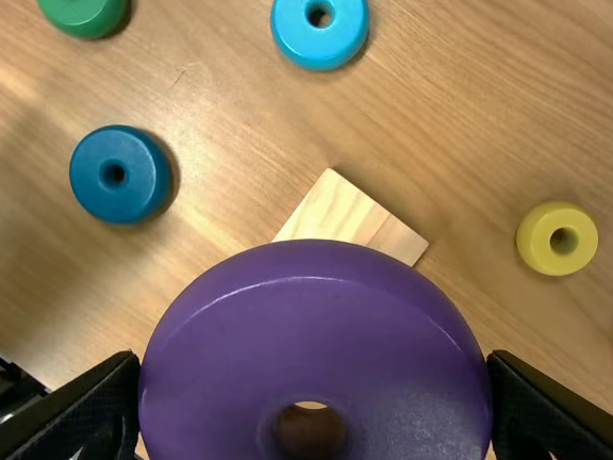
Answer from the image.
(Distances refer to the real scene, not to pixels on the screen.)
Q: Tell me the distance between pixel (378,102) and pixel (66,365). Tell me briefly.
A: Looks like 0.304 meters.
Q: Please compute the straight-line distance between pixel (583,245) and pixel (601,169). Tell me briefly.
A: Looks like 0.056 meters.
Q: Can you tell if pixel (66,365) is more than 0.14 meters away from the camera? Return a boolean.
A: True
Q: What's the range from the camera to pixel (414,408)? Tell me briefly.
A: It's 0.082 meters away.
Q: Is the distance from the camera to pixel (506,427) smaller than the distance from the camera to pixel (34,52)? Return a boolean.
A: True
